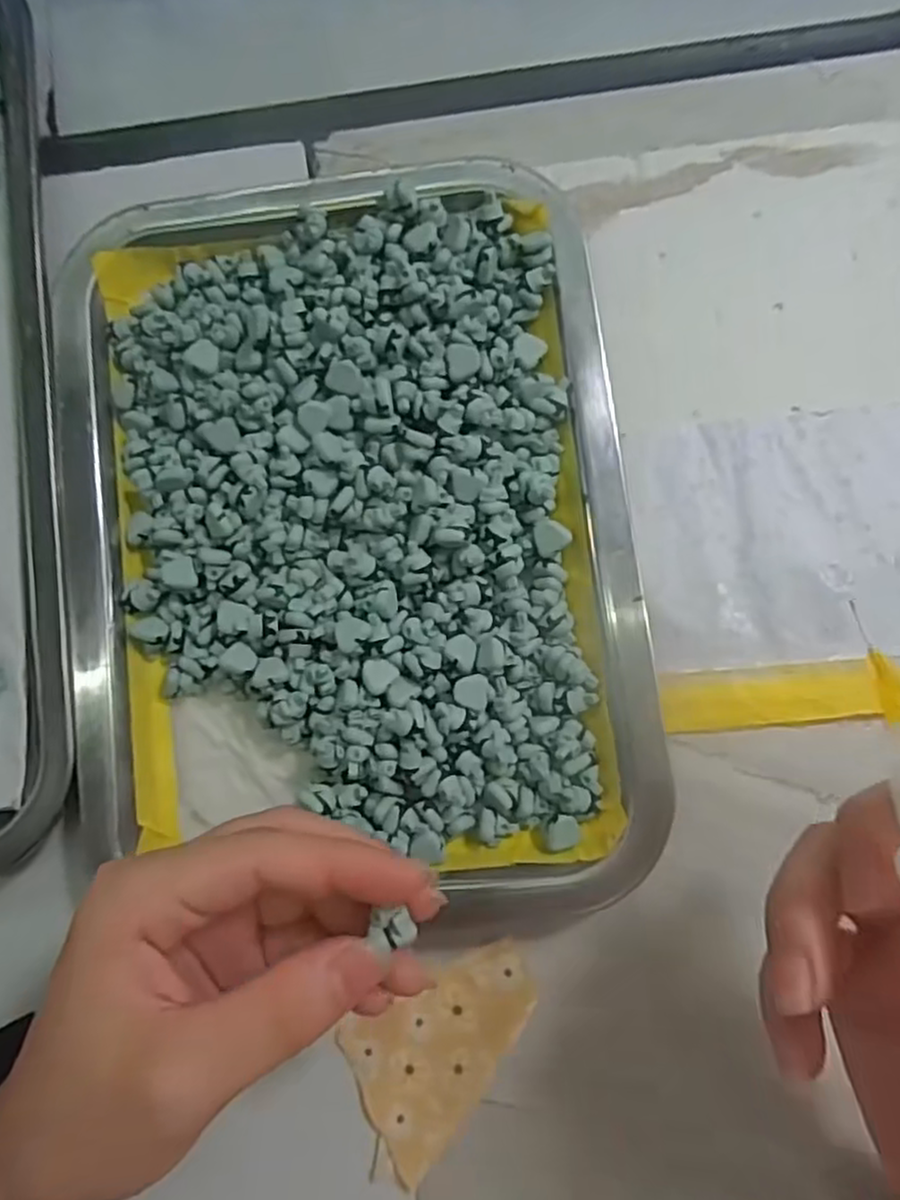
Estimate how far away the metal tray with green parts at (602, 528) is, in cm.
24.9
